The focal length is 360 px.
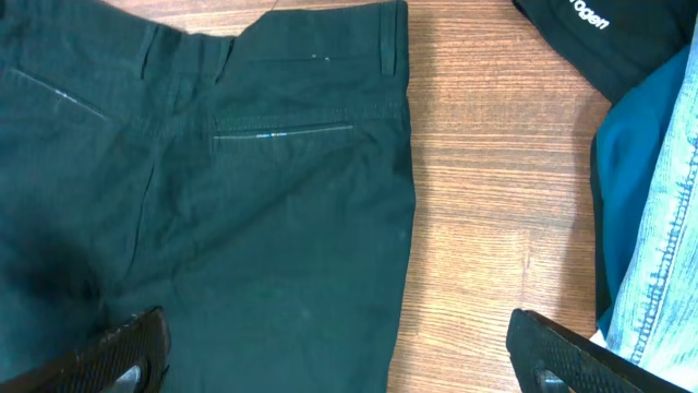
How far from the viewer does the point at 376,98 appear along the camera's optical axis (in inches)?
11.07

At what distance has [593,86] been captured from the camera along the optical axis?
0.252m

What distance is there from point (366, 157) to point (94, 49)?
0.292 metres

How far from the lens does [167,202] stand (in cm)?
32.4

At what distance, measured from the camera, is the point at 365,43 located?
0.278 m

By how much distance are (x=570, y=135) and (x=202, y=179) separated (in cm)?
30.2

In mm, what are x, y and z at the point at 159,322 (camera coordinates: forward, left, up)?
(90, 48, -33)

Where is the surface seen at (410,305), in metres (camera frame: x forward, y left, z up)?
(0.286, -0.053, -0.089)

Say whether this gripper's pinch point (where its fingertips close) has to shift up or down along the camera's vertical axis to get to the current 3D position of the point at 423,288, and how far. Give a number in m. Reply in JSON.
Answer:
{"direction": "down", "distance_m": 0.040}

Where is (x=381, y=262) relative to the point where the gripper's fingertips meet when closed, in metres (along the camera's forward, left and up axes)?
(0.189, -0.029, -0.019)

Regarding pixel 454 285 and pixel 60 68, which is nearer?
pixel 454 285

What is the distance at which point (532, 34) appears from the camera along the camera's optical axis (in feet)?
0.855

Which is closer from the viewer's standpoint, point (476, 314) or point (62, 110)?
point (476, 314)

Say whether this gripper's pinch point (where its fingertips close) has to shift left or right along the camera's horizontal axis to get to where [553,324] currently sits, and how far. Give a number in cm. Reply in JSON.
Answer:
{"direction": "right", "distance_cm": 4.8}

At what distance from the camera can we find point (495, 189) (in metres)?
0.270

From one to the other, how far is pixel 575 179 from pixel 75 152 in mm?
444

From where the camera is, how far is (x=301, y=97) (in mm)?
295

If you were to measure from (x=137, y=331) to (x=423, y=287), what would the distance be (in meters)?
0.236

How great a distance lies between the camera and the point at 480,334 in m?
0.275

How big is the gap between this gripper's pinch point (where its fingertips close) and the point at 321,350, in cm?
22.5

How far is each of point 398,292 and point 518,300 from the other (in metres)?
0.091

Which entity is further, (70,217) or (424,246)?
(70,217)

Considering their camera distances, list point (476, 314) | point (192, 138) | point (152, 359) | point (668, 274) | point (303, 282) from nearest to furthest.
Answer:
point (152, 359), point (668, 274), point (476, 314), point (303, 282), point (192, 138)

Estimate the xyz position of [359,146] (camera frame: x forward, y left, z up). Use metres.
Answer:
(0.286, -0.011, 0.039)

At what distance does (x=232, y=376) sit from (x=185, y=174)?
0.188 m

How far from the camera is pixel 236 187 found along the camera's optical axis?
0.311 meters

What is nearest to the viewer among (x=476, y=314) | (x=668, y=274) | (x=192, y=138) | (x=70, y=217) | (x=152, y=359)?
(x=152, y=359)
